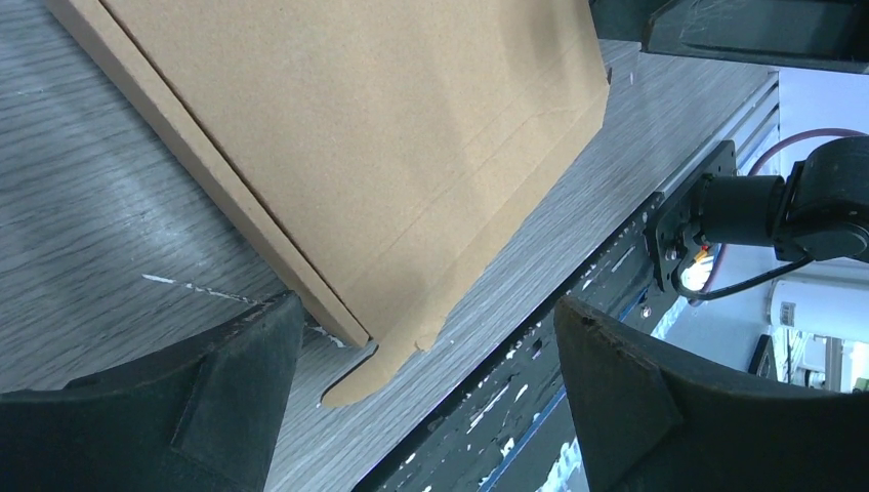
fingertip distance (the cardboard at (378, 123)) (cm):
6.3
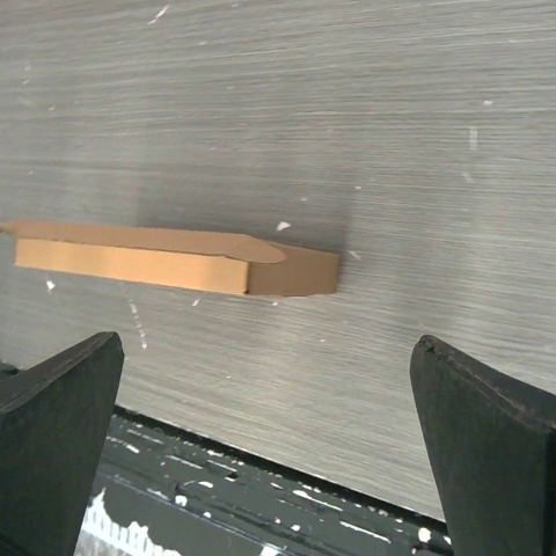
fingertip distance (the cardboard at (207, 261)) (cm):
13.6
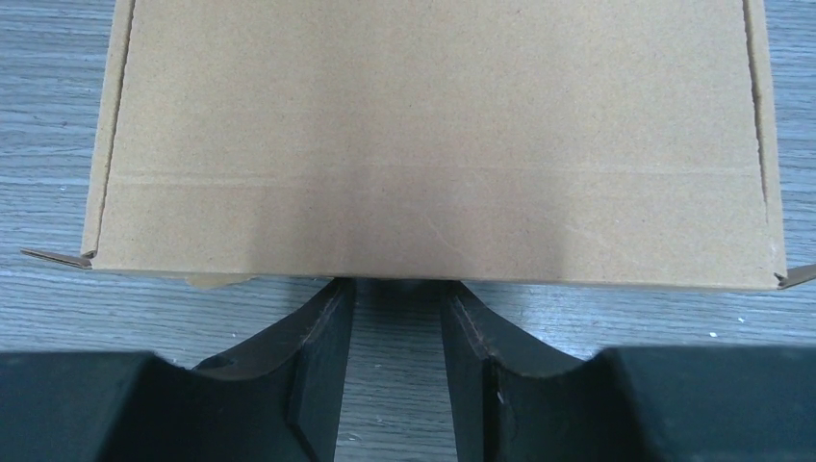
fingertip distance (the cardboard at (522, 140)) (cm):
6.6
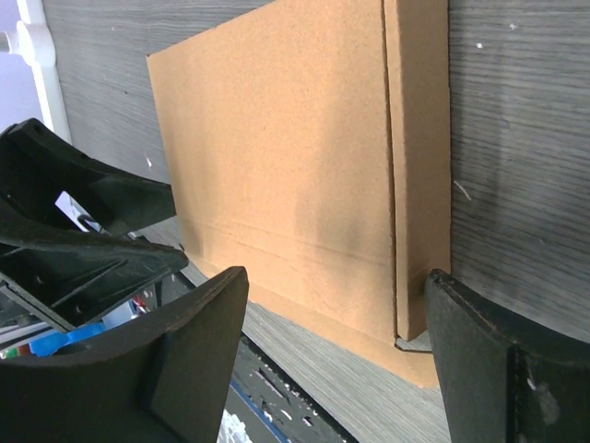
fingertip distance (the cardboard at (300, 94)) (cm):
7.2
